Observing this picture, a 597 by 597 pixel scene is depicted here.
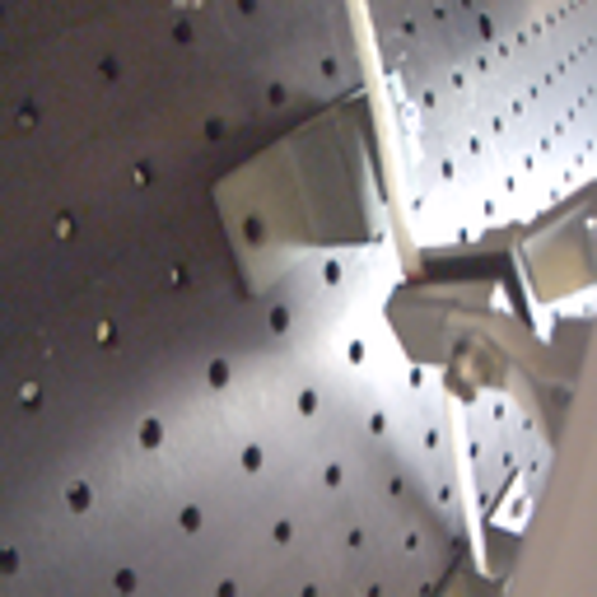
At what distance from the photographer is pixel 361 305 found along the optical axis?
17.8cm

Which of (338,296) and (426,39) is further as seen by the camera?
(426,39)

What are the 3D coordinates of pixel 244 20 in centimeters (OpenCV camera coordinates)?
(-1.9, -6.7, 14.6)

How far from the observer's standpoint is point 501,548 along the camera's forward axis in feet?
0.720

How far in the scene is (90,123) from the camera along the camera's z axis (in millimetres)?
120

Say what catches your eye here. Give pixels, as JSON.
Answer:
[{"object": "cable", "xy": [394, 165]}]

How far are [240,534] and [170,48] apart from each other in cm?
11.5

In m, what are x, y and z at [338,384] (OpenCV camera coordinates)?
(0.012, 0.022, 0.173)

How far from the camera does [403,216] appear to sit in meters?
0.134

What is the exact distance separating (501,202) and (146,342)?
0.182m

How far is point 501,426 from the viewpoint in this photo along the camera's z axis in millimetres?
240

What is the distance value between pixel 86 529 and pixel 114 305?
0.157 ft

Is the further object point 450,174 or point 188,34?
point 450,174

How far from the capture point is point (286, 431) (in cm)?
16.0

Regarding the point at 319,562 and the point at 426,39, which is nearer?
the point at 319,562

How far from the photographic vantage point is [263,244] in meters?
0.149

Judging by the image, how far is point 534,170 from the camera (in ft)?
0.834

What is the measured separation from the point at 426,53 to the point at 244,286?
0.115 m
